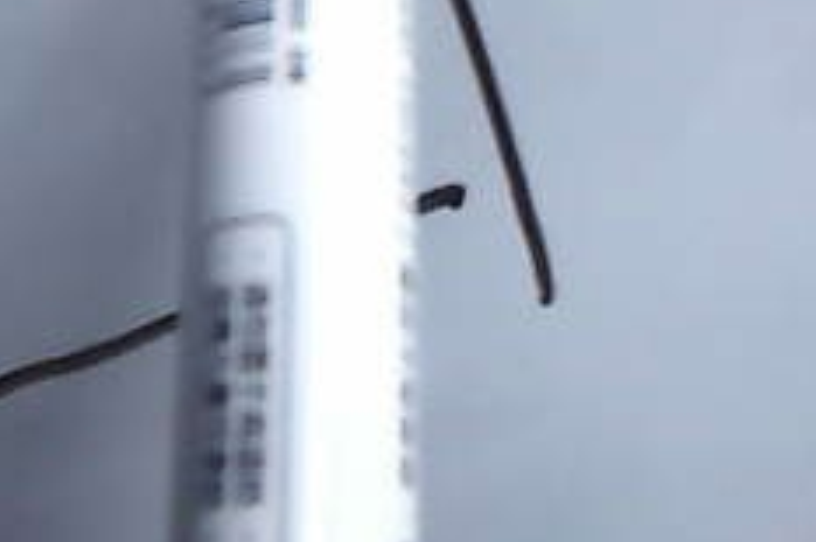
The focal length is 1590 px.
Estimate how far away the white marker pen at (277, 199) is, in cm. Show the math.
Physical span ≈ 1.4 cm
Edge pixels: (196, 196), (410, 206)
Apparent span = √((410 - 196)² + (206 - 196)²) = 214 px
Distance from the camera = focal length · physical span / apparent span = 1590 · 1.4 / 214 = 10.4 cm
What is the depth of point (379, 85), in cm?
10.7
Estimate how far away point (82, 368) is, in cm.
19.0
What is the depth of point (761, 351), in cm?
18.0
